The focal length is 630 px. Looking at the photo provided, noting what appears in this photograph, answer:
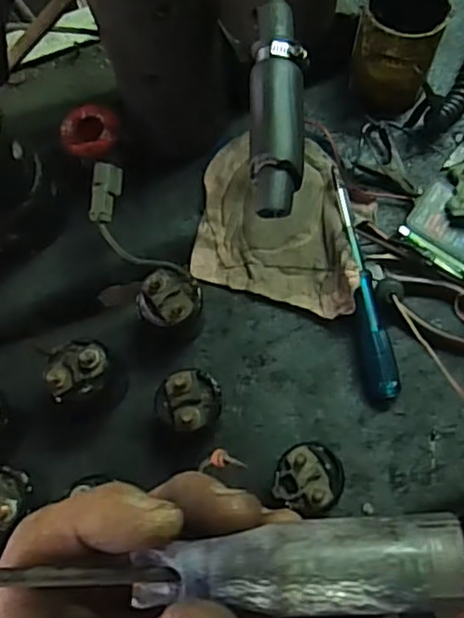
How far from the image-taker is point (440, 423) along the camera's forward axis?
1.747 feet

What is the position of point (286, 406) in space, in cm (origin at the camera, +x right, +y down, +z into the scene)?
(4.7, 8.1, 54.5)

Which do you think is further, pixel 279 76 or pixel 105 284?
pixel 105 284

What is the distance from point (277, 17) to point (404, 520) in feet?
0.919

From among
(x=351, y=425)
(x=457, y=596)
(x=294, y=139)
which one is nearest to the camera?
(x=457, y=596)

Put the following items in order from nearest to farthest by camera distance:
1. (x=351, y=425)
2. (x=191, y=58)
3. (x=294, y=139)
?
1. (x=294, y=139)
2. (x=191, y=58)
3. (x=351, y=425)

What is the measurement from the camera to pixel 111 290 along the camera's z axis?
0.583 meters

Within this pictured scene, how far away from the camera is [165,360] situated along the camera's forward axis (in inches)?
21.94

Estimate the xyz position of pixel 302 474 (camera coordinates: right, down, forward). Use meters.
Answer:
(0.050, 0.113, 0.453)

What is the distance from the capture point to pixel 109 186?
0.495m

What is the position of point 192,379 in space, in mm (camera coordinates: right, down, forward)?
(-28, 51, 485)

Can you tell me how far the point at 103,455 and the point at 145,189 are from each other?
0.234m

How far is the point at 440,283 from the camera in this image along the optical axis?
0.546 meters

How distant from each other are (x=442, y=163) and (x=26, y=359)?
1.363ft

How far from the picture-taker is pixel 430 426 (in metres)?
0.532

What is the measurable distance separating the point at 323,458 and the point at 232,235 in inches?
8.35

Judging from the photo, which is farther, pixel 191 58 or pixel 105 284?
pixel 105 284

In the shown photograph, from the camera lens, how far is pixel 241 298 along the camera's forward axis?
0.563m

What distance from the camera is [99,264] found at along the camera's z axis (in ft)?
1.900

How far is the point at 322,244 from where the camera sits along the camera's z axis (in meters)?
0.553

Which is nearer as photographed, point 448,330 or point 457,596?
point 457,596

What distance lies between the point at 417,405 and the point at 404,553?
1.266ft

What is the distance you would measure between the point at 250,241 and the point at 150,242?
92 mm
